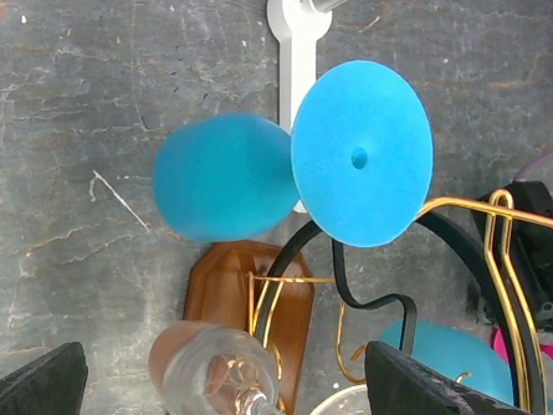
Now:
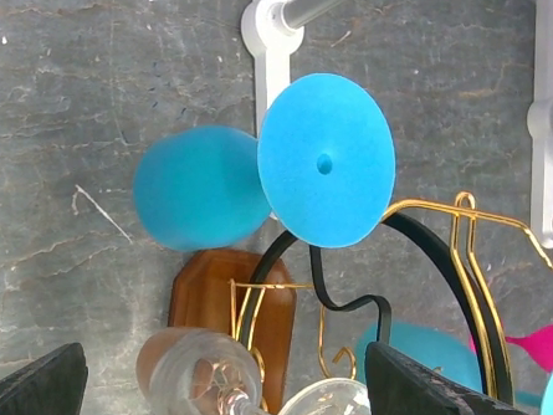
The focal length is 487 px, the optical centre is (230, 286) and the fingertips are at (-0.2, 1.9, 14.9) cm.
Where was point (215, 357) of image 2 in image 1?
[231, 353]
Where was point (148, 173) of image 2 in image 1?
[167, 160]
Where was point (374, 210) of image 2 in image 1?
[409, 208]
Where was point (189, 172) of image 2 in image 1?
[212, 161]
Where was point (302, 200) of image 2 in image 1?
[334, 195]
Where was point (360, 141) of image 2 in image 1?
[398, 135]
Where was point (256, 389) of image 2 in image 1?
[273, 388]
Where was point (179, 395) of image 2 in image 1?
[193, 392]
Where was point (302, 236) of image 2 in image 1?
[331, 232]
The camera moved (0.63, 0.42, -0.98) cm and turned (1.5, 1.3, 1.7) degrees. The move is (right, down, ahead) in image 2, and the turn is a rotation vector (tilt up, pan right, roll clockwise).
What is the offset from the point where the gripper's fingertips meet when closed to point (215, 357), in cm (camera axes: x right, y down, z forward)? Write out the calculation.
Match in image 1: (231, 353)
Lens distortion: small
Corrected for the turn = (231, 353) rotated by (-1.5, -1.3, -1.7) degrees = (222, 366)
Disparity in y = 366 - 357 = 9 px, too small to triangulate
Depth by eye: about 26.7 cm
Right of the camera = (x - centre x) * depth / focal length = (215 - 230) * 26.7 / 487 = -0.8 cm
Down from the camera = (y - centre y) * depth / focal length = (357 - 286) * 26.7 / 487 = 3.9 cm
Offset = (right, down, depth) - fingertips = (-0.8, 3.9, 26.7) - (-0.2, 1.9, 14.9) = (-0.6, 2.0, 11.8) cm
Is that point where the fingertips would close? no
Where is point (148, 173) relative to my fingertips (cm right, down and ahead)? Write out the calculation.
Match in image 1: (167, 160)
Lens distortion: small
Corrected for the turn = (167, 160) rotated by (-1.5, -1.3, -1.7) degrees = (153, 175)
Disparity in x = 153 - 148 = 5 px, too small to triangulate
Depth by eye: about 31.3 cm
Right of the camera = (x - centre x) * depth / focal length = (148 - 230) * 31.3 / 487 = -5.3 cm
Down from the camera = (y - centre y) * depth / focal length = (173 - 286) * 31.3 / 487 = -7.3 cm
Offset = (right, down, depth) - fingertips = (-5.3, -7.3, 31.3) - (-0.2, 1.9, 14.9) = (-5.1, -9.2, 16.4) cm
Is that point where the fingertips would close? no
